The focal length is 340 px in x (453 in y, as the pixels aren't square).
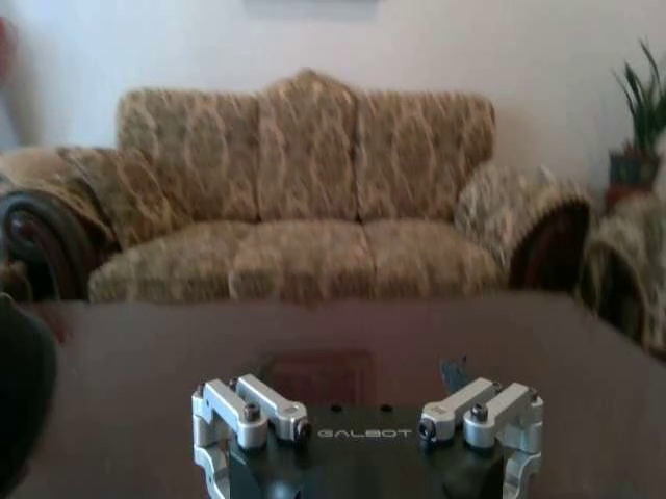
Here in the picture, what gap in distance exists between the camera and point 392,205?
1.85m

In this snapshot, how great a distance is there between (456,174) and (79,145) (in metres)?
2.24

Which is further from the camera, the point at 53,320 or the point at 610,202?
the point at 610,202

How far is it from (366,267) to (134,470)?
948mm

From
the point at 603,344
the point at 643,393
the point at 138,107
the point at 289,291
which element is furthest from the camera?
the point at 138,107

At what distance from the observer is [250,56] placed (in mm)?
2041

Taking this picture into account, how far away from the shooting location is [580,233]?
1.32 metres

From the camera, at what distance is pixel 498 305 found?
0.92m

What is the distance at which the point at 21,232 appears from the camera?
1278 mm

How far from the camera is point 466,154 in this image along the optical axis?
1.85 meters

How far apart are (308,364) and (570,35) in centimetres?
234.3

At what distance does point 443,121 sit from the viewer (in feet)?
6.00

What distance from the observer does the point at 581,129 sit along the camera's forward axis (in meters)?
2.18

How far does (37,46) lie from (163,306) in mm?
1954

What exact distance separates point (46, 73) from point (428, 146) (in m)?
2.27

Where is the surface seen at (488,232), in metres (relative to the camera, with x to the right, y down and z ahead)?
(0.673, -0.073, 1.480)

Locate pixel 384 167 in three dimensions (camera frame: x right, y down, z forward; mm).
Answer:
(268, -352, 1837)

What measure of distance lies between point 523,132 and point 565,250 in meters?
1.06

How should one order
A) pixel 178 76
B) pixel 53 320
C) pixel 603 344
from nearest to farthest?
pixel 603 344, pixel 53 320, pixel 178 76

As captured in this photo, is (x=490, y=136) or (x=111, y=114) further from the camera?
(x=111, y=114)

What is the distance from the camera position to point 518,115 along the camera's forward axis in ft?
7.06

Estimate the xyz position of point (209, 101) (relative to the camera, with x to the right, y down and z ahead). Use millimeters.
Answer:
(-672, -616, 1814)

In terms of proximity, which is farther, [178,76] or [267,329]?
[178,76]
